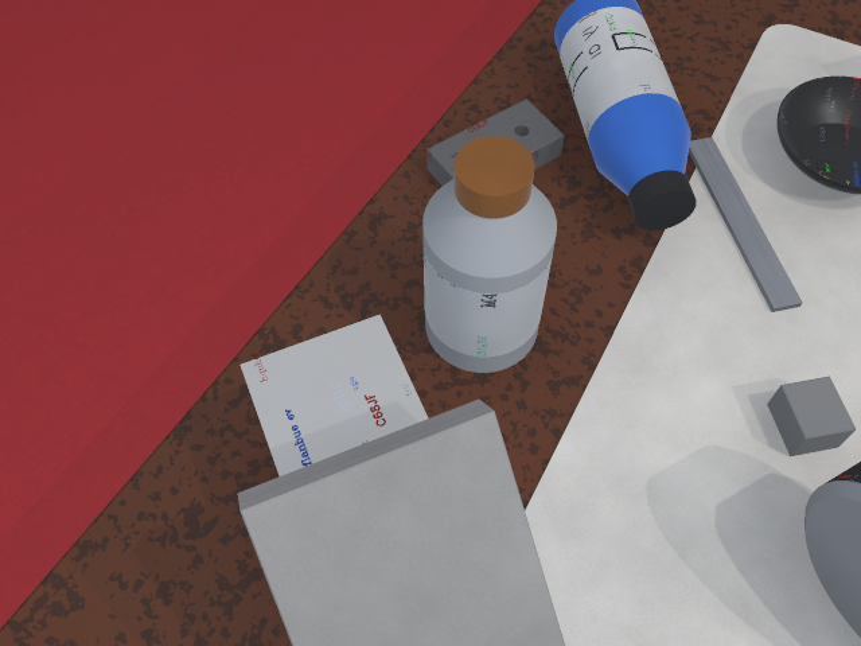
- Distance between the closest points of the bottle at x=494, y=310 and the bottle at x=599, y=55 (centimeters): 6.0 centimetres
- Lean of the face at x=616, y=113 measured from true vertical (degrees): 52 degrees
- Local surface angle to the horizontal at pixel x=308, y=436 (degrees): 0 degrees
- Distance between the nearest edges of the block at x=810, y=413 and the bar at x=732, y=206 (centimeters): 4.6 centimetres
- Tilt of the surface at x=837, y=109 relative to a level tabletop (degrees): 40 degrees
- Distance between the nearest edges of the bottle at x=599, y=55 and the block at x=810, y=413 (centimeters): 9.8 centimetres
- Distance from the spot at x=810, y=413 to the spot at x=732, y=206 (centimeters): 12.8 centimetres
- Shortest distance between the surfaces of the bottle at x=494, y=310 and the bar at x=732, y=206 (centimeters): 11.1 centimetres
